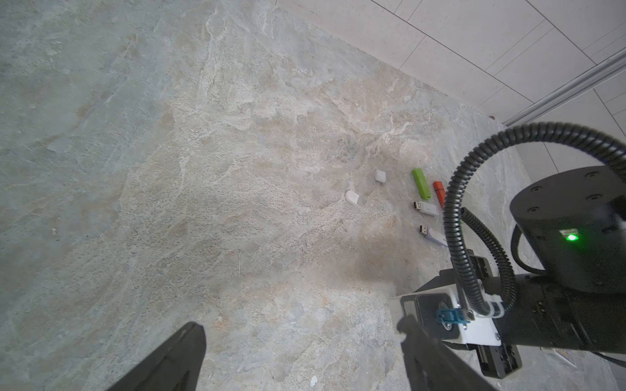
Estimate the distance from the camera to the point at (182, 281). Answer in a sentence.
I'd say 7.9 in.

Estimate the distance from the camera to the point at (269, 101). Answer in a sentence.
I'd say 12.5 in.

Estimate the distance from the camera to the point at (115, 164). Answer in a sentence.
I'd say 8.3 in.

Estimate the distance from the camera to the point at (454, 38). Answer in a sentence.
I'd say 18.9 in.

